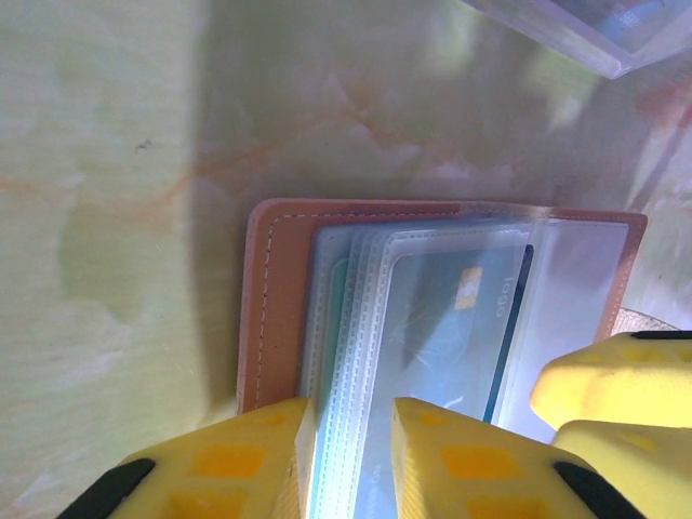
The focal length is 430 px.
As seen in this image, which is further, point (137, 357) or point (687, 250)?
point (687, 250)

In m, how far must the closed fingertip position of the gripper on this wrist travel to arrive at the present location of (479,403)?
0.052

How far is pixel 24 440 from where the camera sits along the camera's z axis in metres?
0.067

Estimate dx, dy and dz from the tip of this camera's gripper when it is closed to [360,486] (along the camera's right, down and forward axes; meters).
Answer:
(0.003, 0.026, 0.009)

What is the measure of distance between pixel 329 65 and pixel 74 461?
0.084 meters

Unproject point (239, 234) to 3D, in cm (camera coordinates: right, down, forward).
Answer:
(-2.0, -0.5, 7.9)

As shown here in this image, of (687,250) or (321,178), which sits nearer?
(321,178)

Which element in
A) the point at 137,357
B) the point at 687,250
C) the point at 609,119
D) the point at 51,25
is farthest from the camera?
the point at 687,250

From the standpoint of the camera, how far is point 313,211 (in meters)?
0.081

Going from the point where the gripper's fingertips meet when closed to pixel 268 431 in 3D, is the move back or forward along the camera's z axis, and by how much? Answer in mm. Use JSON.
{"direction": "back", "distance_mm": 21}

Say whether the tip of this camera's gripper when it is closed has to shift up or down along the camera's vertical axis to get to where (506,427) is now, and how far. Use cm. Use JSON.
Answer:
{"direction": "down", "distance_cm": 2.9}

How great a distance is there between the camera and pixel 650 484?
0.078 m

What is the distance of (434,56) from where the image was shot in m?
0.096

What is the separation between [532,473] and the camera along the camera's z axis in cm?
6.1

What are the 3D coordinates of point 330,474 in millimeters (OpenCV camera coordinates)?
(-4, 50, 99)

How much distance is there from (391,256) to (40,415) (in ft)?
0.218

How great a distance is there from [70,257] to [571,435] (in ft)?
0.334

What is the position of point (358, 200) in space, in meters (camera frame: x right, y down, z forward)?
(0.003, -0.012, 0.089)

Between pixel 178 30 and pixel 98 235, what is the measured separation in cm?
3.3

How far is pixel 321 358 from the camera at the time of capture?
89 millimetres

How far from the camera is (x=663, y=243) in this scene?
25.1cm

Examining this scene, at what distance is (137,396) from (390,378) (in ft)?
0.173

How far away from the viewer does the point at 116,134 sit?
6.2 cm

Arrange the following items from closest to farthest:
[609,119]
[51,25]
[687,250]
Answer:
[51,25]
[609,119]
[687,250]

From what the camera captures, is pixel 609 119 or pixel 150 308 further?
pixel 609 119

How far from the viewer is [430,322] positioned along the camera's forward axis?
0.329 feet
